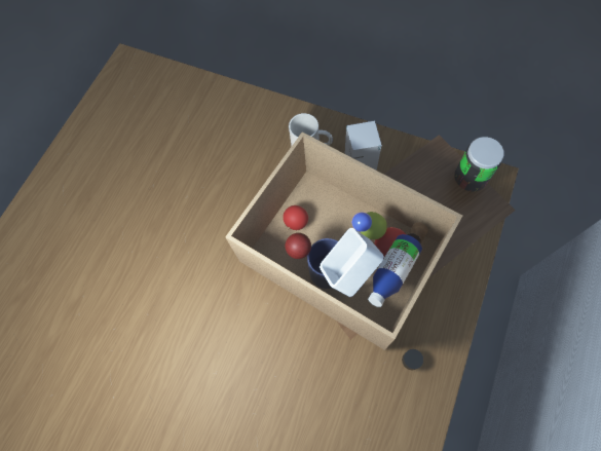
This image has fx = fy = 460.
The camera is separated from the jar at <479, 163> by 1.053m.
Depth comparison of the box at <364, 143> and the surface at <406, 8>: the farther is the surface at <406, 8>.
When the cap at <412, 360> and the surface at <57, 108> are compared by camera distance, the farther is the surface at <57, 108>.
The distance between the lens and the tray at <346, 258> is 0.977m.
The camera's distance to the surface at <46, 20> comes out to 2.434m.
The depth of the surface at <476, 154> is 1.060m.
